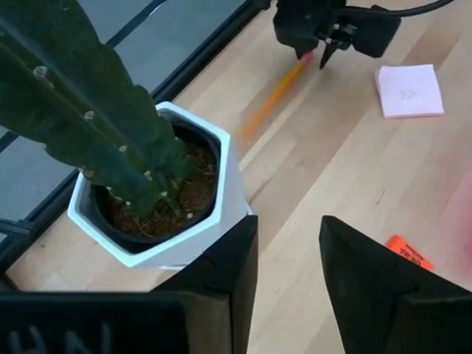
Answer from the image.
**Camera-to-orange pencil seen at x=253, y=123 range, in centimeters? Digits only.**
43.6

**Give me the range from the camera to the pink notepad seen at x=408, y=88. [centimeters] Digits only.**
42.7

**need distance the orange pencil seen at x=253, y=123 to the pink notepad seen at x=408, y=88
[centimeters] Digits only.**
21.5

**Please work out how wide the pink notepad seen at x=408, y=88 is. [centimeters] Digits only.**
7.8

